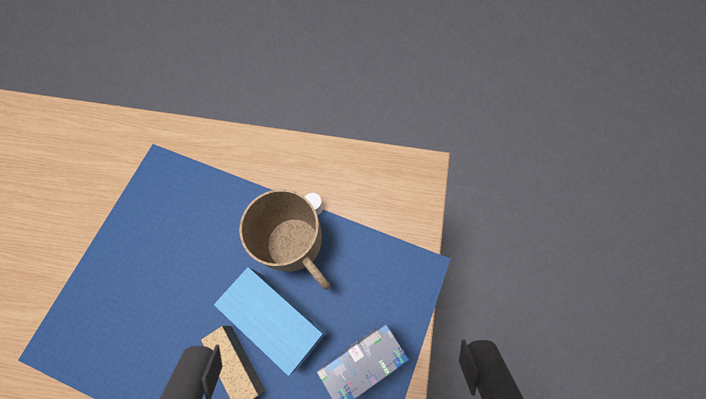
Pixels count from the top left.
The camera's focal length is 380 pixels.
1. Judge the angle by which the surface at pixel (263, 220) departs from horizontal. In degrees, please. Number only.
85
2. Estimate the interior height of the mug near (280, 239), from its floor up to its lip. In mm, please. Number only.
100
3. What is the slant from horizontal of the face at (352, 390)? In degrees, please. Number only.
0
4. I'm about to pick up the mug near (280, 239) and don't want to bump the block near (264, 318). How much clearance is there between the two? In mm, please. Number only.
14
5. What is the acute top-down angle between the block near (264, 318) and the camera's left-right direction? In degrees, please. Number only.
40
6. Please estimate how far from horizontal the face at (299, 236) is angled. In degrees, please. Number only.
0
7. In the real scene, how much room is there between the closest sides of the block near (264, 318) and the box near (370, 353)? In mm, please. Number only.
22
